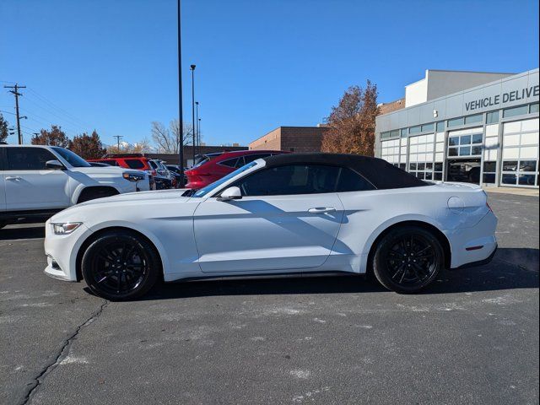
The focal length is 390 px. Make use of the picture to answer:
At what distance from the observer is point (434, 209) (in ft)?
14.4

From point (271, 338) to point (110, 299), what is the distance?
196 centimetres

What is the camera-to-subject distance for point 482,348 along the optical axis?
318cm

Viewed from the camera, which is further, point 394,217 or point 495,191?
point 495,191

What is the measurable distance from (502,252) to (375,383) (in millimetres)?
4662

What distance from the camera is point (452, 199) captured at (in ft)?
14.5

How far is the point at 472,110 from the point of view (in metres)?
22.7

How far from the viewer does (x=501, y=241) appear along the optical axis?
7.04 meters

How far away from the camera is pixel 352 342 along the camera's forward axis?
130 inches

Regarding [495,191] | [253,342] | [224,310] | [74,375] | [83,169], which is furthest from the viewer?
[495,191]

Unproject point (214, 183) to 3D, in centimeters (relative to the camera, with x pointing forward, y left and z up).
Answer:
(480, 67, 23)

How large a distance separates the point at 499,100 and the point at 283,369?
2207 centimetres

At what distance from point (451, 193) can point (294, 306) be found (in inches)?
86.2

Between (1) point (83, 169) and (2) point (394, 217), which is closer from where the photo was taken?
(2) point (394, 217)

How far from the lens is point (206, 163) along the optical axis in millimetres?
9523

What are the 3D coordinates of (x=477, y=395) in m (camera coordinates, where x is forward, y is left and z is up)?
(2.56, -1.34, -1.25)

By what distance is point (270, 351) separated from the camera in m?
3.18

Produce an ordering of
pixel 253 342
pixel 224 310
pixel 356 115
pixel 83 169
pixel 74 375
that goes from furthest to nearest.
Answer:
pixel 356 115
pixel 83 169
pixel 224 310
pixel 253 342
pixel 74 375

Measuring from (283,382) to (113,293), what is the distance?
236 cm

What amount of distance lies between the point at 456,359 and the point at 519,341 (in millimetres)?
700

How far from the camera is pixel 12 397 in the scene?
2.58 meters

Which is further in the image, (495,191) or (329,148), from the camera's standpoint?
(329,148)

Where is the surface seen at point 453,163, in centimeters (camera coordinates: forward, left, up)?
(2456, -1144, 245)
